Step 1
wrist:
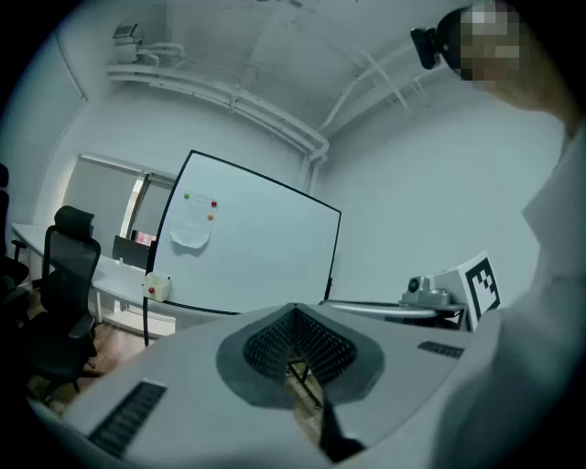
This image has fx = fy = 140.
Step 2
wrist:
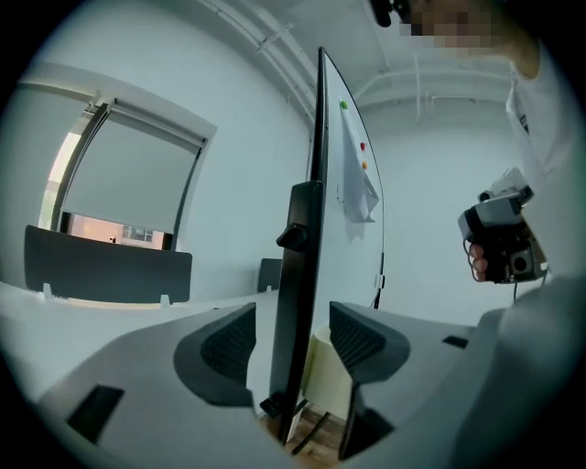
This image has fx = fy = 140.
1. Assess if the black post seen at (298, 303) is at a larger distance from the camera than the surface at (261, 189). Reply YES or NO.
NO
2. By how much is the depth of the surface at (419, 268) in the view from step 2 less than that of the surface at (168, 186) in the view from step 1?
0.161 m
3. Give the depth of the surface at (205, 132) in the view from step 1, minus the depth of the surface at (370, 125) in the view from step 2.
-0.250 m
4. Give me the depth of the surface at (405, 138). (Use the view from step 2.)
1.225 m
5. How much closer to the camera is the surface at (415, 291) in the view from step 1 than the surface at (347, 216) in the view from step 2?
0.091 m
